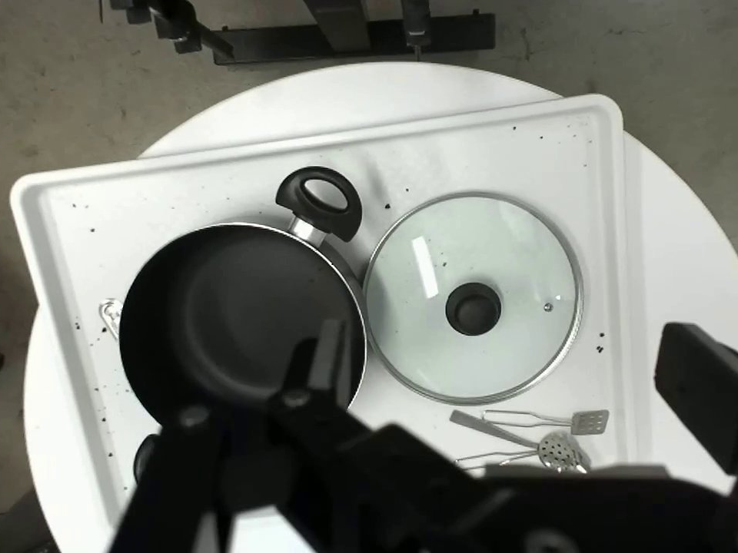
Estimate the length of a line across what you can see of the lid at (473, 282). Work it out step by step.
Actual size ≈ 24.3 cm
Edge pixels: (473, 195), (473, 403)
Apparent size = 403 − 195 = 208 px
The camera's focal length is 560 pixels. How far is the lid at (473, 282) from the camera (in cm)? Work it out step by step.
Depth = focal length × actual size ÷ apparent size = 560 × 24.3 ÷ 208 = 65.4 cm
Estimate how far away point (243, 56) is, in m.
1.218
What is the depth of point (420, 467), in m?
0.089
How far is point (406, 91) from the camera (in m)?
0.595
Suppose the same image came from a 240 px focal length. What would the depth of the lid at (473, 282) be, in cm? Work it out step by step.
Depth = focal length × actual size ÷ apparent size = 240 × 24.3 ÷ 208 = 28.0 cm
